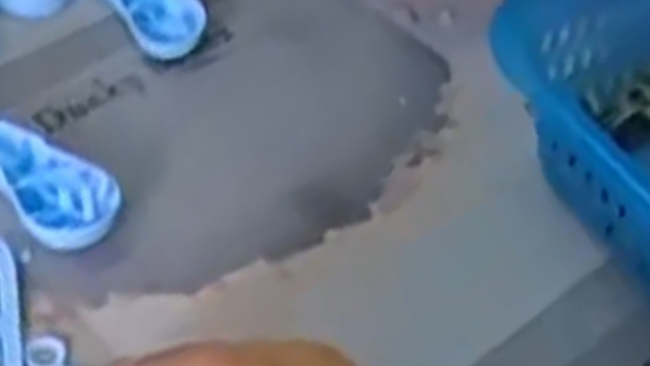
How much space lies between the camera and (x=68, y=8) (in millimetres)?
591

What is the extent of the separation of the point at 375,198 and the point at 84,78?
0.418ft

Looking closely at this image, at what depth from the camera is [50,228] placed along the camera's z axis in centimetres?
48.3

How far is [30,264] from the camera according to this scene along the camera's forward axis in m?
0.49

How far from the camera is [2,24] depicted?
58.1 centimetres

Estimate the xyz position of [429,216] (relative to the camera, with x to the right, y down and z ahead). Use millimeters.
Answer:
(37, 12, 515)

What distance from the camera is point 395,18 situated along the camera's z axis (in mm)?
603

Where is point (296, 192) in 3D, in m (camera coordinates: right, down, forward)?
(-0.011, 0.004, 0.526)

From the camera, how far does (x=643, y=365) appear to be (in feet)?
1.59

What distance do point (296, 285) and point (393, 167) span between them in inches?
2.83

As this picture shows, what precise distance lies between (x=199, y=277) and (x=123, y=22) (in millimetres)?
135

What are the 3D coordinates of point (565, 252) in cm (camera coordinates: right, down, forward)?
(8.4, 2.4, 50.5)

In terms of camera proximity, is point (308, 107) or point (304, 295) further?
point (308, 107)

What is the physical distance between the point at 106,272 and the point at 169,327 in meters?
0.03

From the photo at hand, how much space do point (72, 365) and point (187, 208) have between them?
8.0cm

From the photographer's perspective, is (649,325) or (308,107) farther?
(308,107)

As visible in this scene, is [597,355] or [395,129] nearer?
[597,355]

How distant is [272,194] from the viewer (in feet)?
1.72

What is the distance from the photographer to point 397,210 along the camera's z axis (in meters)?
0.52

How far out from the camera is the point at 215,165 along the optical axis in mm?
531

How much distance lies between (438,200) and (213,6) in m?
0.14
